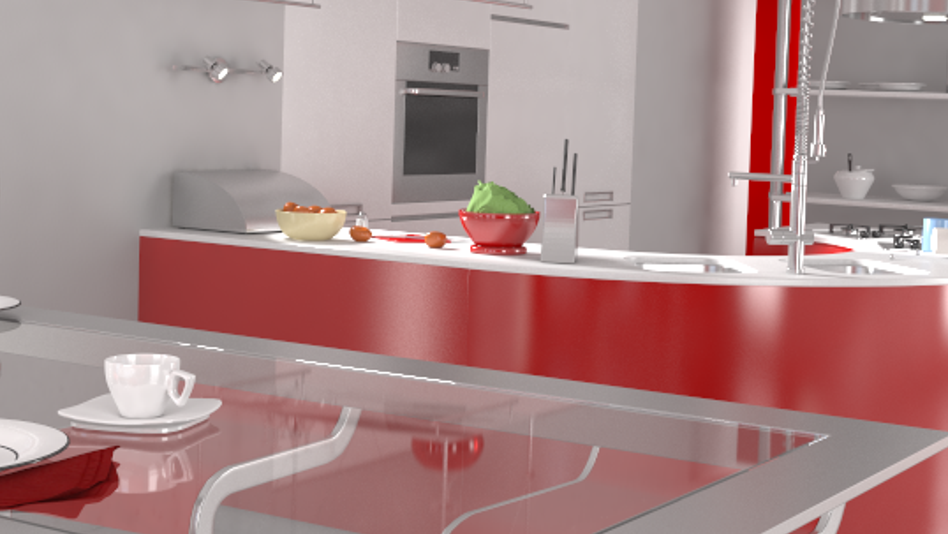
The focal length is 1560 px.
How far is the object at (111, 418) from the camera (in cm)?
136.1
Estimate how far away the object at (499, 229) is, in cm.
438.7
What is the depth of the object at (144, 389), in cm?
135.3
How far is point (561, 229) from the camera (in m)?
4.169
